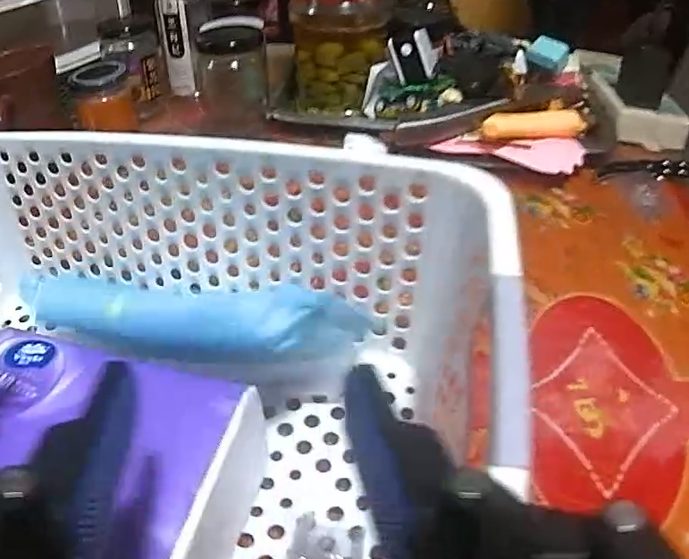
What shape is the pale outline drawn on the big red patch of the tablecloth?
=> The pale outline is shaped like a diamond.
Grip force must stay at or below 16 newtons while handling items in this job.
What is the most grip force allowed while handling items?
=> The most grip force allowed is 16 newtons.
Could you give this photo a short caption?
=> A white basket holding a purple box and a light blue pack sits on a cluttered table with a bright patterned cloth.
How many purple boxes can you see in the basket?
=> Just one
How far is the white perforated basket seen at x=210, y=148 to the light blue soft pack seen at x=192, y=313? Round it.
=> 0.08 m
